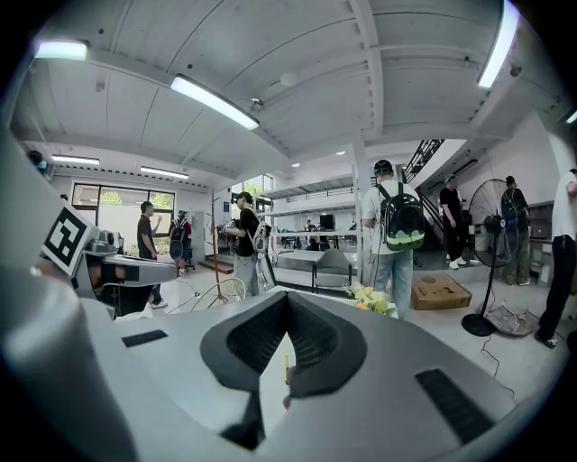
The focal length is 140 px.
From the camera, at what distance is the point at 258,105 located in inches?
47.76

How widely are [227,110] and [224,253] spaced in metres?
4.943

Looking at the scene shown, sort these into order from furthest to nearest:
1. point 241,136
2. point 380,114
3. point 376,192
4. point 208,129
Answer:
point 241,136
point 208,129
point 380,114
point 376,192

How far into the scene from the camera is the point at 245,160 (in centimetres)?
317.7

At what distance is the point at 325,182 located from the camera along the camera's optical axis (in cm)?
216.8

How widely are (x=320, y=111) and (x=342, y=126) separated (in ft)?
1.894

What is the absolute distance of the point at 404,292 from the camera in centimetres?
104.1

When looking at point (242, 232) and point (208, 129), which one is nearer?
point (242, 232)

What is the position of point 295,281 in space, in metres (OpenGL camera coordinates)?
(0.083, -0.944, -2.348)

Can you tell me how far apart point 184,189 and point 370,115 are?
5.740 m

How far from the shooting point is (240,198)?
1.590m

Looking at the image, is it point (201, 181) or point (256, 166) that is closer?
point (256, 166)

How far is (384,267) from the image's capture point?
1087mm

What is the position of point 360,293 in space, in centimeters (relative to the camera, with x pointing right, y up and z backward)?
(26.2, -24.3, -45.5)

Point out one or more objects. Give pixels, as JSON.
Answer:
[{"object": "knife", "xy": [287, 369]}]

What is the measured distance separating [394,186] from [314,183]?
1.343 meters

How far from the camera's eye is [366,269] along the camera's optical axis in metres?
1.942

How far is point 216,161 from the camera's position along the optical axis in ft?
10.097
